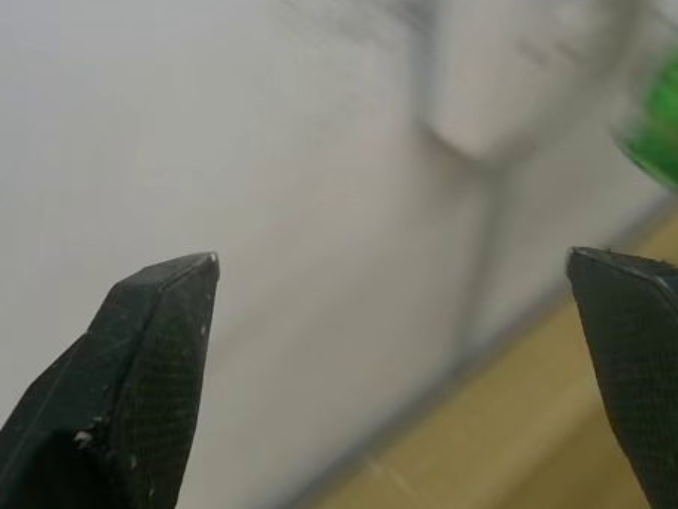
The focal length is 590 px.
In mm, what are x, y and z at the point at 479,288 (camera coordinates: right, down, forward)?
(74, 17, 312)

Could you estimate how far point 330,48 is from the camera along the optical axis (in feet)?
0.561

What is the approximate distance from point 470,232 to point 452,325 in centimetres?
6.5

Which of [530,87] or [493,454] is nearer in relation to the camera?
[530,87]

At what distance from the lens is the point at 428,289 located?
0.280 meters

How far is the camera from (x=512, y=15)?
0.170 metres

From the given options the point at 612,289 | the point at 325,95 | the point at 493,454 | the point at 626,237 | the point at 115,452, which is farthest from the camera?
the point at 626,237

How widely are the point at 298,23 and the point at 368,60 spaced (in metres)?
0.028

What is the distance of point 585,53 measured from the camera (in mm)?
205

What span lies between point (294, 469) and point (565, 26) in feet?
0.748

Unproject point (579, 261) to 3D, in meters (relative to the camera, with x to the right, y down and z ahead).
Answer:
(0.041, 0.001, 0.101)

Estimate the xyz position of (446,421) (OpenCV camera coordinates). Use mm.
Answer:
(61, 93, 335)

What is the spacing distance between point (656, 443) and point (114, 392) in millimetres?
65

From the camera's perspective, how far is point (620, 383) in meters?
0.084

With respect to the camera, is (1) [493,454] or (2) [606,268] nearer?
(2) [606,268]

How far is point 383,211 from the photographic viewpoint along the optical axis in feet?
0.732

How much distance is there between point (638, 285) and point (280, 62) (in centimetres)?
11.6

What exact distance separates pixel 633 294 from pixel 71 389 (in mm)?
73

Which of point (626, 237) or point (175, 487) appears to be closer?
point (175, 487)

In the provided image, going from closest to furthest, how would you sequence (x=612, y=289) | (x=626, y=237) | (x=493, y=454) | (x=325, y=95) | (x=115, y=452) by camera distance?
1. (x=115, y=452)
2. (x=612, y=289)
3. (x=325, y=95)
4. (x=493, y=454)
5. (x=626, y=237)

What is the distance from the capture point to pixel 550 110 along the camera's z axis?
21.1 cm

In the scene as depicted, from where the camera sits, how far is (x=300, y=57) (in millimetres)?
166

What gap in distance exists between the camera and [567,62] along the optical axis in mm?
201
